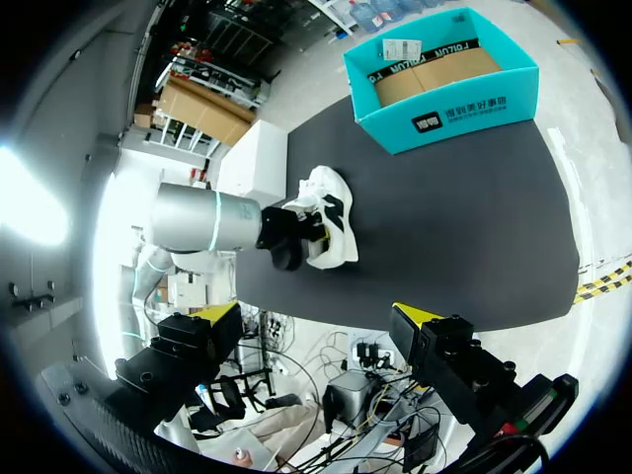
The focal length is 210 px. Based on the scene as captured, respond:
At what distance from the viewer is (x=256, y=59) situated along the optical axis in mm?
3878

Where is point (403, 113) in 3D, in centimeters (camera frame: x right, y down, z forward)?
(15.7, -22.0, 31.5)

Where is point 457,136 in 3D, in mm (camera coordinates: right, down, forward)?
(309, -212, 350)

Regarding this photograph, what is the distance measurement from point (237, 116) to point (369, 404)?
422.4 cm

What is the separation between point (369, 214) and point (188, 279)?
4677mm

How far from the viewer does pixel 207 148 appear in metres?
4.857

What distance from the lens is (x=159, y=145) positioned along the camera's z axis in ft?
12.523

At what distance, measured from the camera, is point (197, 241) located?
0.273m

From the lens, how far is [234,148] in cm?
85.5

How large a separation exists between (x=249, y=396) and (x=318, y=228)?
8.072 ft

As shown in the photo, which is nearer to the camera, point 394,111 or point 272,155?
point 394,111

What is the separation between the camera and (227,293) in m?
2.827

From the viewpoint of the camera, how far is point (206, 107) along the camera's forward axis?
2.679m

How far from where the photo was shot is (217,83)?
8.382 feet

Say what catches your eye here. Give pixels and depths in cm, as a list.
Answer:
- open teal shoebox (444, 110): 28.4 cm
- shoe (331, 227): 46.9 cm

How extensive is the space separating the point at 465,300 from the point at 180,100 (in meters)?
4.052

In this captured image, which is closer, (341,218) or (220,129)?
(341,218)

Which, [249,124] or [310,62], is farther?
[249,124]
